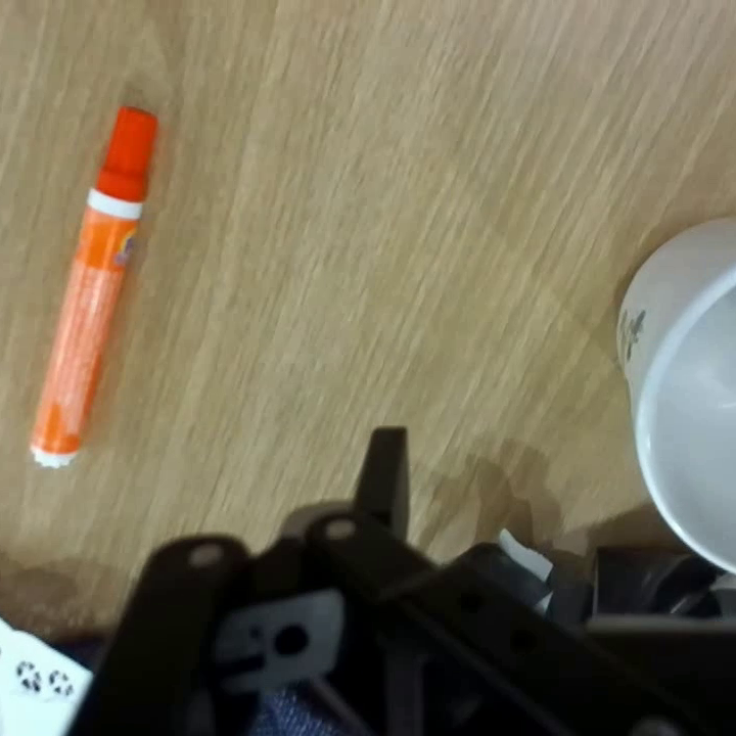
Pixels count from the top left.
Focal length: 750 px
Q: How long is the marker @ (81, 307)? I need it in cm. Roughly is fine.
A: Maybe 13 cm.
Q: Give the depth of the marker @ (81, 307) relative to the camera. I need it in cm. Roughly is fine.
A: I'd say 25 cm.
